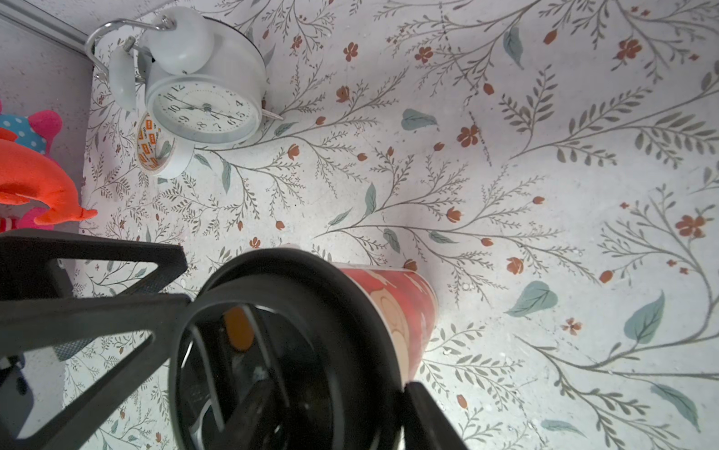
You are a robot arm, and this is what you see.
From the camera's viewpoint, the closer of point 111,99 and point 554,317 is point 554,317.
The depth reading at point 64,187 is 0.395m.
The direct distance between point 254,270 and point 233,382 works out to 0.037m.
